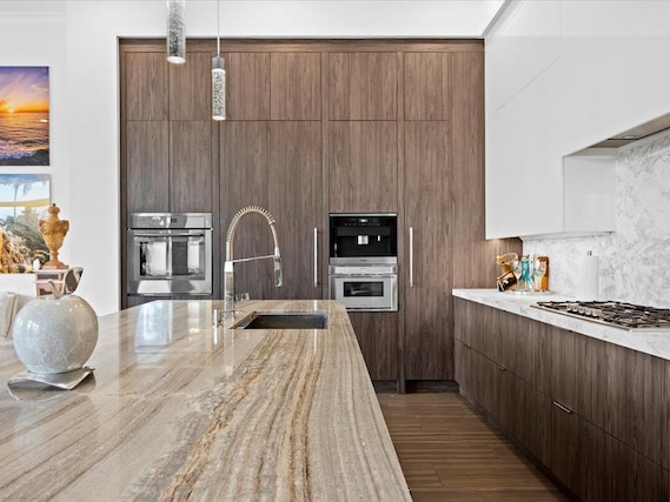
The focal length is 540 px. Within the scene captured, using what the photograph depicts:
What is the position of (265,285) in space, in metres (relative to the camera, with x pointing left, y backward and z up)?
(0.56, -4.34, -0.27)

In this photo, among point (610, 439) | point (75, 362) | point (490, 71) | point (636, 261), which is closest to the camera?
point (75, 362)

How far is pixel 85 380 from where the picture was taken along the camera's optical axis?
1.13 m

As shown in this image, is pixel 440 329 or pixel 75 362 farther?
pixel 440 329

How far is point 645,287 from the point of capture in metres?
2.67

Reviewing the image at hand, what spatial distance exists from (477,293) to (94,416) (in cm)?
335

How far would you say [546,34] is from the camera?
3.12m

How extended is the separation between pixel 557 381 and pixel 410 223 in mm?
2089

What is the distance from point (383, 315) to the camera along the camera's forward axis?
436 cm

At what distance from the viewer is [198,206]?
14.3 ft

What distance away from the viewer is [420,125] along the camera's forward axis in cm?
439

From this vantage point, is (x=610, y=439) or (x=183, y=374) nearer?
(x=183, y=374)

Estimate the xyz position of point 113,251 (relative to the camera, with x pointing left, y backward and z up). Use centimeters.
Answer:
(177, -430, 0)

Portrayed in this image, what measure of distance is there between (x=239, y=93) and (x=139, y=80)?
0.82 m

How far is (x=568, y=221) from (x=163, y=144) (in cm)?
308

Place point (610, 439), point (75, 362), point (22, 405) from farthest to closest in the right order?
point (610, 439) > point (75, 362) > point (22, 405)

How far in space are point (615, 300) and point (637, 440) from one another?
4.25 ft

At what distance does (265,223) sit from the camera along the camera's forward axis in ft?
14.3

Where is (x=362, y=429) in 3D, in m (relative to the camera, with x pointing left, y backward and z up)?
(-0.04, -0.82, -0.27)

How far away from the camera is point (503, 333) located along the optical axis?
3.23 meters

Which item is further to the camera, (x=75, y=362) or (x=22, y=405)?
(x=75, y=362)

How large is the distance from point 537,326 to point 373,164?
2102 mm

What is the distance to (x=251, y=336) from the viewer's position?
5.77 feet
